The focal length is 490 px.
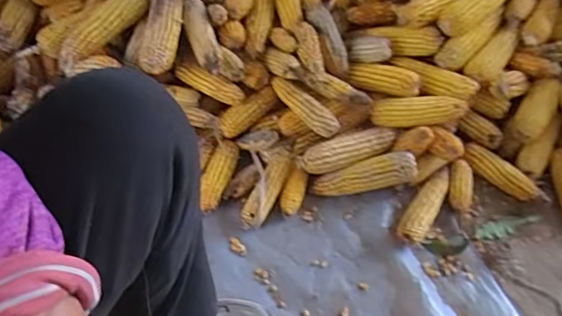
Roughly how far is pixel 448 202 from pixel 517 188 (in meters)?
0.11

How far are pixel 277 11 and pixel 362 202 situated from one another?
32.8cm

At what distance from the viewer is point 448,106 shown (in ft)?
2.45

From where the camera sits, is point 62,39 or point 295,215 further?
point 295,215

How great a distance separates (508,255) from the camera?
2.358ft

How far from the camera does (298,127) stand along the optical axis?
0.77 m

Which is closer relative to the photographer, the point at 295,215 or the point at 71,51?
the point at 71,51

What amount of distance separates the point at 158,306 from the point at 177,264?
5.7 centimetres

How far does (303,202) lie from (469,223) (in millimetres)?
253

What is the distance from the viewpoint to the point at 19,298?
0.868 feet

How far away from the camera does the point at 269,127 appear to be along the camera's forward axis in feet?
2.58

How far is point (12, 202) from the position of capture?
0.955ft

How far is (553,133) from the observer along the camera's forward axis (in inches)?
29.87

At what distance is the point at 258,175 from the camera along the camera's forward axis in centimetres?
75.8

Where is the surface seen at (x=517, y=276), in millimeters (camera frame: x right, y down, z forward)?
(338, 169, 702)

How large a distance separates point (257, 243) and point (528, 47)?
523 millimetres

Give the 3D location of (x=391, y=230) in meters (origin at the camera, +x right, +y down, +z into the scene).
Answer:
(0.166, 0.108, 0.738)

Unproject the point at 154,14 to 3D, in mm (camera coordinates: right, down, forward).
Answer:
(-176, -200, 683)

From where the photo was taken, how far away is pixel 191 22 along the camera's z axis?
698 mm

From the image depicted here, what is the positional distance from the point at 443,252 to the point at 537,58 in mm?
337
